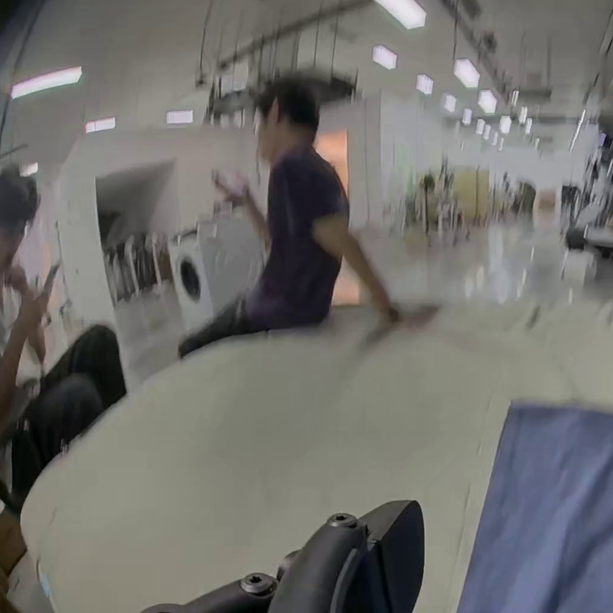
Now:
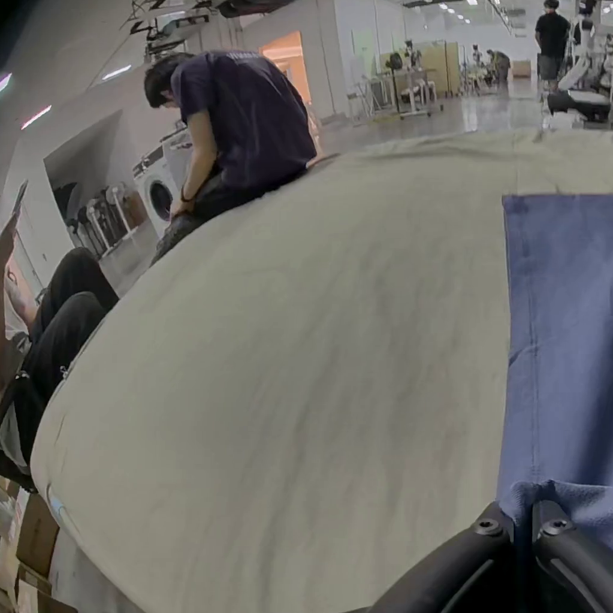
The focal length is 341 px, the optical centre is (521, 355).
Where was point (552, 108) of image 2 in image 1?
[569, 245]
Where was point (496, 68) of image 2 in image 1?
[523, 196]
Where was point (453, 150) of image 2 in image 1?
[447, 330]
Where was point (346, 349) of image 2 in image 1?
hidden
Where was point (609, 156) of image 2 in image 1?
[599, 349]
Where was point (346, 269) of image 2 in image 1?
[312, 491]
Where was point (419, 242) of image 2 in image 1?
[381, 475]
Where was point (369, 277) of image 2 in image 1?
[329, 510]
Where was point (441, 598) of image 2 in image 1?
on the gripper
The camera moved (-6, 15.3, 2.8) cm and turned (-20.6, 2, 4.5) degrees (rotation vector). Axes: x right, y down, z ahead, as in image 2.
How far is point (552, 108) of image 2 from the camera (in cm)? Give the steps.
Same point in image 1: (569, 245)
Lens distortion: too large to triangulate
Depth: about 315.2 cm
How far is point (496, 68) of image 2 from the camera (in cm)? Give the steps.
Same point in image 1: (523, 196)
Lens distortion: too large to triangulate
Depth: about 476.2 cm
